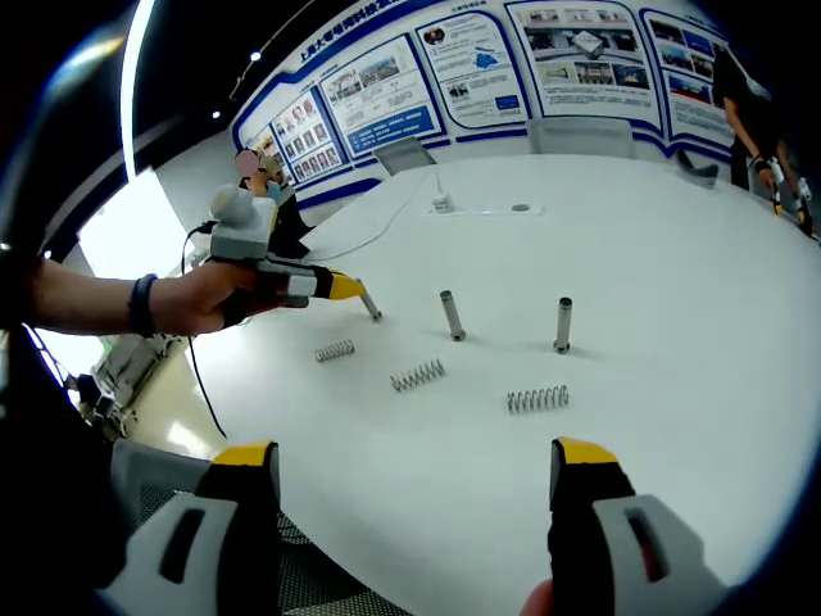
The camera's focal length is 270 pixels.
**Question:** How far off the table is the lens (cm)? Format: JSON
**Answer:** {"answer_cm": 20.9}

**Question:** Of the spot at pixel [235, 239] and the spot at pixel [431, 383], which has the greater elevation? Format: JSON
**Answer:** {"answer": "spot at pixel [235, 239]"}

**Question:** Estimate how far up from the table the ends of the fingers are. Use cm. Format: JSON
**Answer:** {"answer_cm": 8.5}

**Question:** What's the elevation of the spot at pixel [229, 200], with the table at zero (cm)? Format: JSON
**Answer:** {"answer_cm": 22.1}

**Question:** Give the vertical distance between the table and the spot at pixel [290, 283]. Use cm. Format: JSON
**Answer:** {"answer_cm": 11.8}

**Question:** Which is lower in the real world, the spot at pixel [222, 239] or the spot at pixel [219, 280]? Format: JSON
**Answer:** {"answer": "spot at pixel [219, 280]"}

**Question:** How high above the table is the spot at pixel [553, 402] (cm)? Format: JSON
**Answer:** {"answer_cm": 0.0}

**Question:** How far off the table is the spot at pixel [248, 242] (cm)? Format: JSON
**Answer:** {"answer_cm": 17.5}

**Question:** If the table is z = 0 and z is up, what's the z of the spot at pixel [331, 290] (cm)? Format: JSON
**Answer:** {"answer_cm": 8.1}

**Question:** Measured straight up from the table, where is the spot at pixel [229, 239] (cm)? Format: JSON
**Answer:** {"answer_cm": 18.9}

